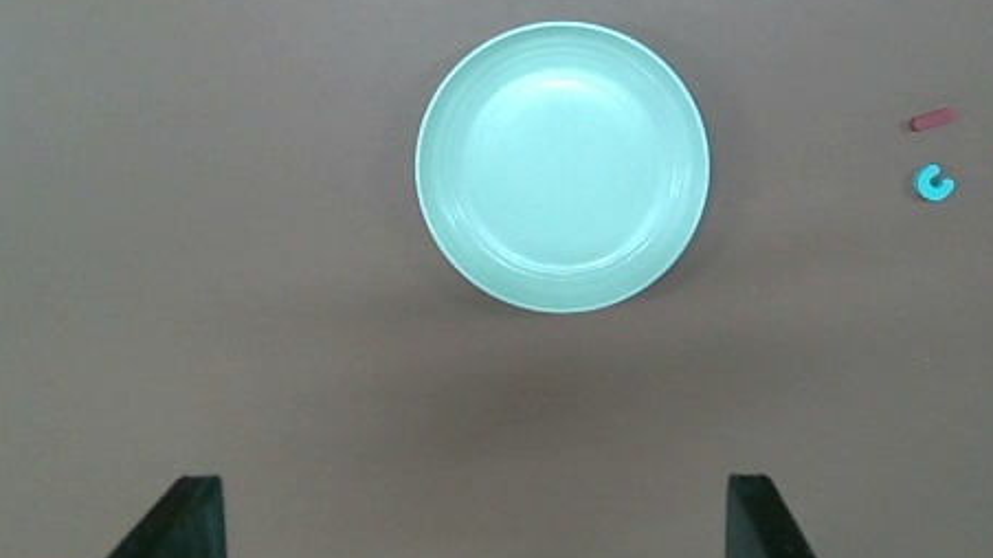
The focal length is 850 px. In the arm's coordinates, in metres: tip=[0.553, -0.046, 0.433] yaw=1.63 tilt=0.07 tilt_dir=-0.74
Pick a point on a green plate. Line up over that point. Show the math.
Green plate: at (561, 139)
Spot straight below the gripper: (547, 178)
Error right in the picture ≈ 0.011 m
Error up in the picture ≈ 0.026 m
Picture right, in the arm's axes = (cos(yaw), sin(yaw)) = (cos(1.63), sin(1.63)) = (-0.059, 0.998)
Picture up, in the arm's axes = (-sin(yaw), cos(yaw)) = (-0.998, -0.059)
Move = error right * picture right + error up * picture up = 0.011 * (-0.059, 0.998) + 0.026 * (-0.998, -0.059) = (-0.027, 0.009) m
Target = tip + move = (0.553, -0.046) + (-0.027, 0.009) = (0.526, -0.037) m
Distance to move = sqrt((-0.027)^2 + 0.009^2) = 0.028 m
Lined up before moving (within 0.02 m)? 0.028 >= 0.02, so no
